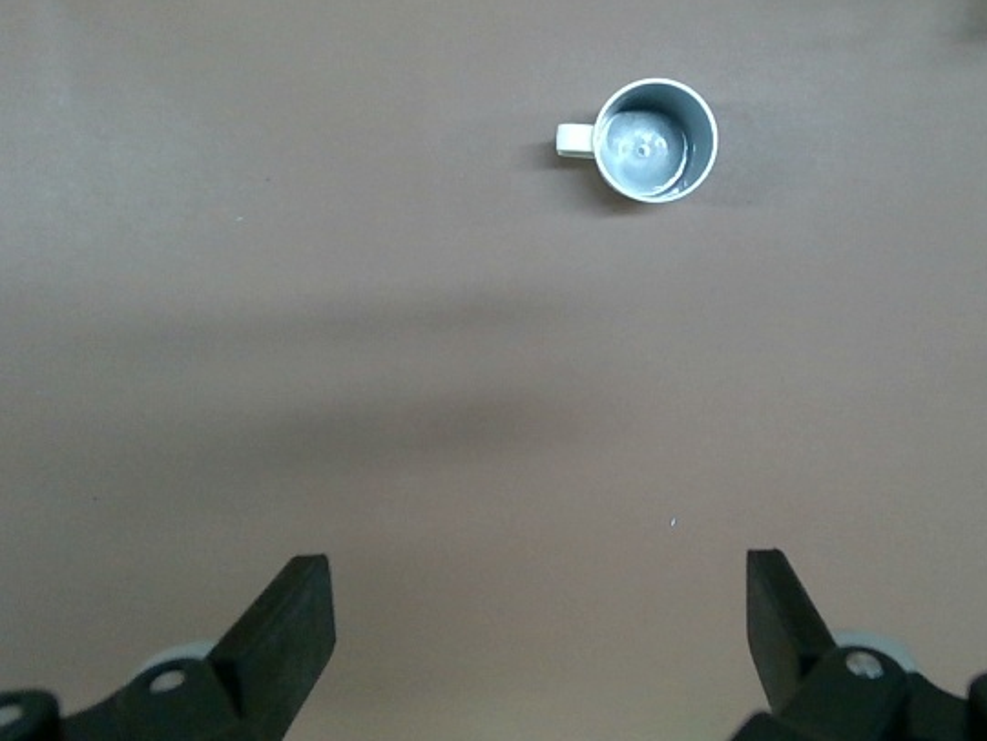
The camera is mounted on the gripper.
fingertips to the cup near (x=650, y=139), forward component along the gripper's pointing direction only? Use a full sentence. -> The axial distance from the jaws to the cup near (x=650, y=139) is 40.9 centimeters.
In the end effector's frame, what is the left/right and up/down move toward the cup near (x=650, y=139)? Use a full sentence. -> To point right at the cup near (x=650, y=139), I need to shift 6.3 centimeters to the right and 14.4 centimeters up.
